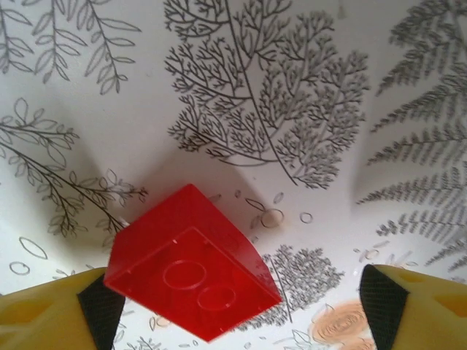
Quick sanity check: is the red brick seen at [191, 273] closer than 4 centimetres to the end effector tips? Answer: Yes.
